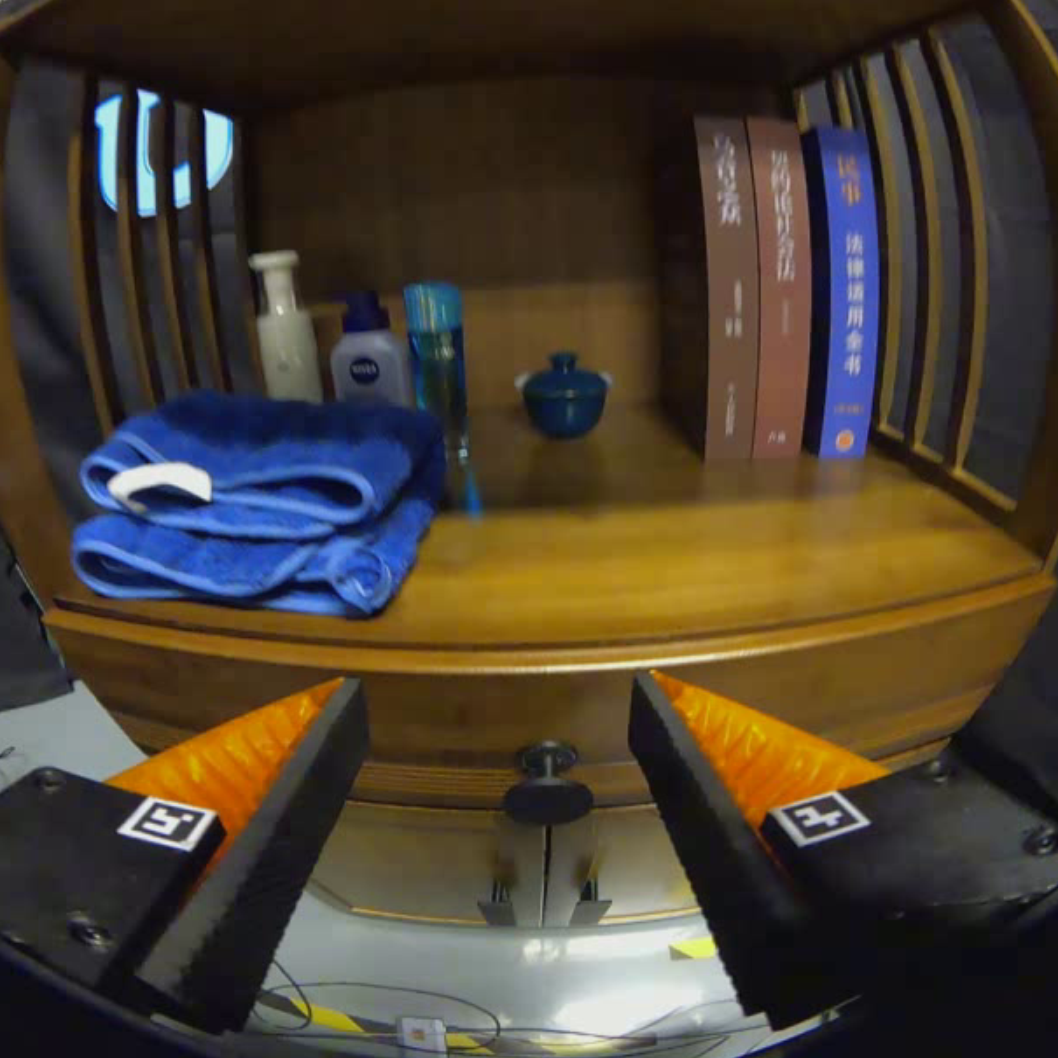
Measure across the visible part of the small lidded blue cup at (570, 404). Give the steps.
Real span ≈ 7.0 cm
Edges: (525, 374), (598, 422)
Span in the image = √((598 − 525)² + (422 − 374)²) = 87 px
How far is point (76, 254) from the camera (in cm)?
25.6
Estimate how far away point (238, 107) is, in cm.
39.9
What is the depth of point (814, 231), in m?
0.317
